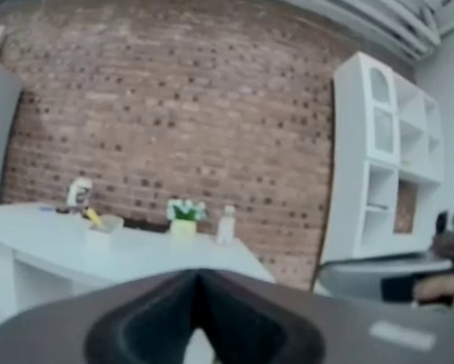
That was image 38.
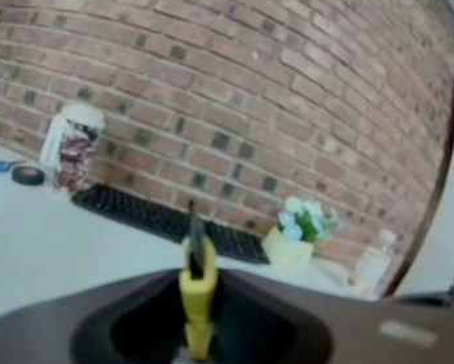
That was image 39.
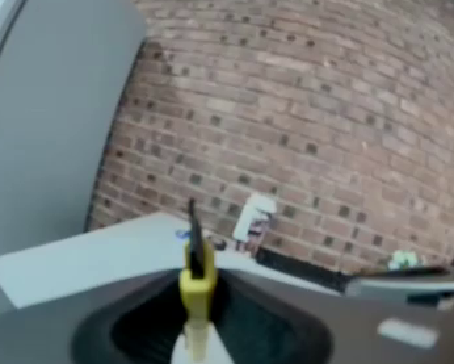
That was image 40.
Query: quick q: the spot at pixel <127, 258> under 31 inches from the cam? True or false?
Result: True.
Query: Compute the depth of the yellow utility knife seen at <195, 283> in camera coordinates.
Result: About 3.3 inches.
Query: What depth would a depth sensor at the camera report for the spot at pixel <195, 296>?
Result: About 3.3 inches.
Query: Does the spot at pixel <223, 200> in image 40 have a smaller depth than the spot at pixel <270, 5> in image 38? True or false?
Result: True.
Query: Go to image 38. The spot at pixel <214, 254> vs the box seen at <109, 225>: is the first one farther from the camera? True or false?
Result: True.
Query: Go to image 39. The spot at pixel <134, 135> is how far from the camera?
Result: About 17.4 inches.
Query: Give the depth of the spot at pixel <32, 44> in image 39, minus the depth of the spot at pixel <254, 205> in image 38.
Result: -32.3 inches.
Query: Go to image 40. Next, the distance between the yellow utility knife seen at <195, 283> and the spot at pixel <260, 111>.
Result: About 27.0 inches.
